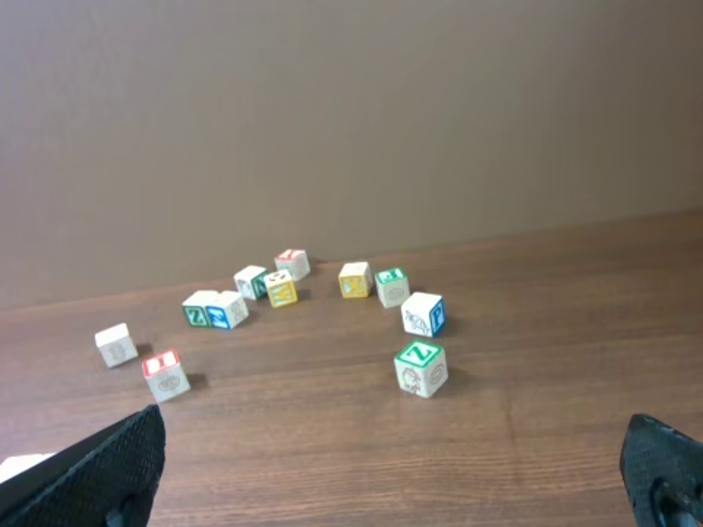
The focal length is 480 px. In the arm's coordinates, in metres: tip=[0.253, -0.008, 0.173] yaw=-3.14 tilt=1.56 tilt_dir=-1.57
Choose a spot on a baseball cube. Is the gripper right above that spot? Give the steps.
Baseball cube: pixel (422, 359)
Spot straight below the gripper: below the picture
Offset right in the picture ≈ -0.004 m
Offset up in the picture ≈ 0.232 m
Picture right, in the arm's axes = (cos(yaw), sin(yaw)) = (cos(-3.14), sin(-3.14)) = (-1.000, -0.002)
Picture up, in the arm's axes = (-sin(yaw), cos(yaw)) = (0.002, -1.000)
Move = offset right × picture right + offset up × picture up = -0.004 × (-1.000, -0.002) + 0.232 × (0.002, -1.000) = (0.004, -0.232) m
Target = tip + move = (0.253, -0.008) + (0.004, -0.232) = (0.257, -0.240) m
Distance to move = √(0.004² + (-0.232)²) = 0.232 m
Lined up (within 0.02 m)? 0.232 ≥ 0.02, so no
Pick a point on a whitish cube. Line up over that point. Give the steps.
Whitish cube: pixel (422, 308)
Spot straight below the gripper: below the picture
Offset right in the picture ≈ 0.000 m
Offset up in the picture ≈ 0.311 m
Picture right, in the arm's axes = (cos(yaw), sin(yaw)) = (cos(-3.14), sin(-3.14)) = (-1.000, -0.002)
Picture up, in the arm's axes = (-sin(yaw), cos(yaw)) = (0.002, -1.000)
Move = offset right × picture right + offset up × picture up = 0.000 × (-1.000, -0.002) + 0.311 × (0.002, -1.000) = (0.001, -0.311) m
Target = tip + move = (0.253, -0.008) + (0.001, -0.311) = (0.254, -0.319) m
Distance to move = √(0.001² + (-0.311)²) = 0.311 m
Lined up already (within 0.02 m)? 0.311 ≥ 0.02, so no
